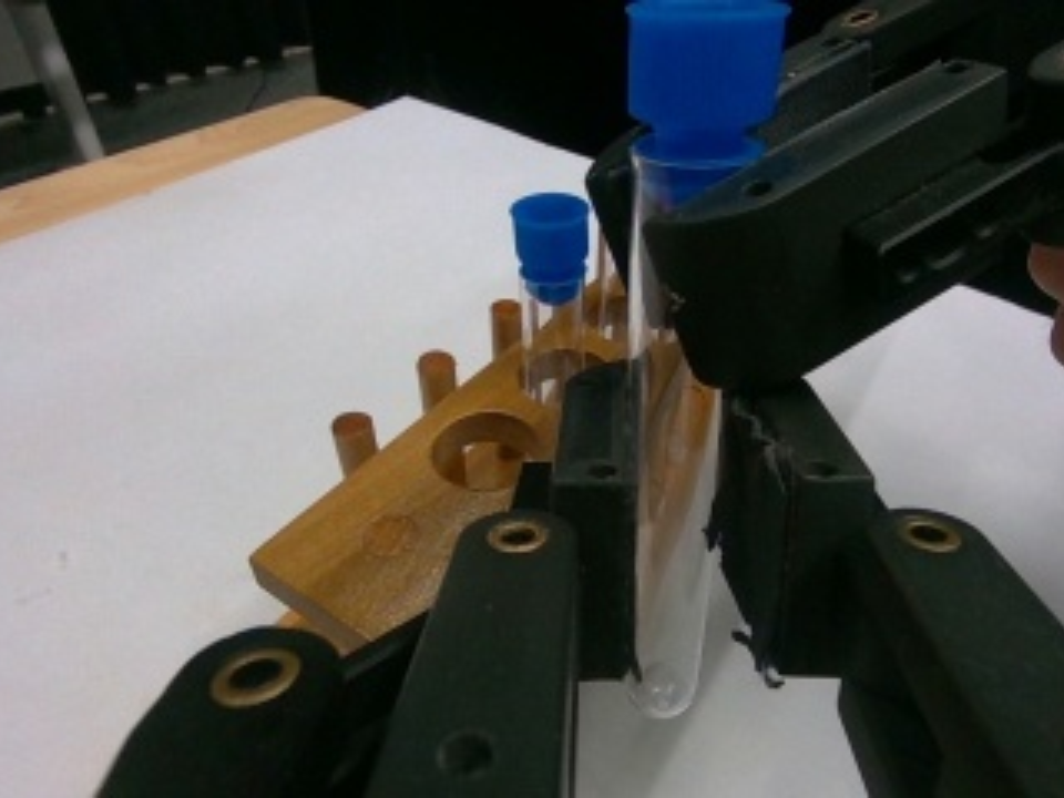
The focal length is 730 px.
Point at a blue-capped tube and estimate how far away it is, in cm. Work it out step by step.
Position in the image: (550, 214)
Edge pixels: (548, 194), (548, 403)
Size in pixels = 403 - 194 = 209 px
Real size ≈ 4.6 cm
Depth = focal length × real size / size in pixels = 730 × 4.6 / 209 = 16.1 cm
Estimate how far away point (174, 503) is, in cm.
23.8
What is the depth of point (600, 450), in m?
0.083
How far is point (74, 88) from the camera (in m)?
1.413
